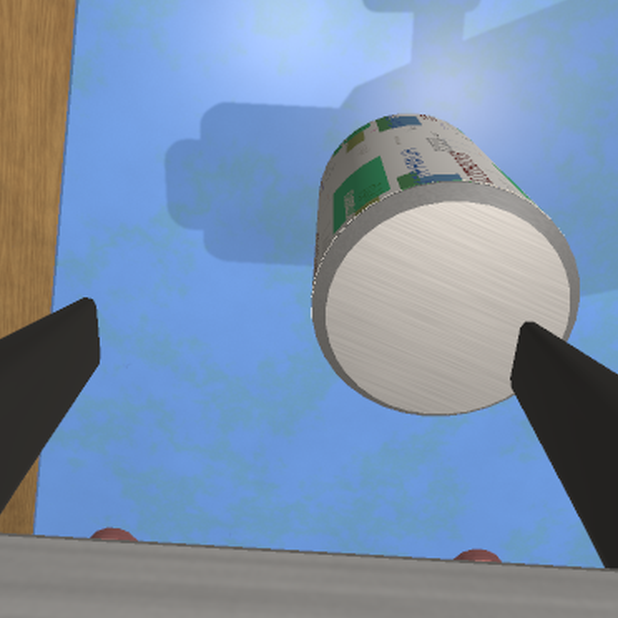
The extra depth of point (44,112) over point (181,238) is eighty-two centimetres.
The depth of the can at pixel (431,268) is sixteen centimetres.
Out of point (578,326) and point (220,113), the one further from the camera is point (578,326).
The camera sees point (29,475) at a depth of one hundred fifty-three centimetres.
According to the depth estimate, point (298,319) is twenty-nine centimetres from the camera.
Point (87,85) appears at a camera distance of twenty-four centimetres.
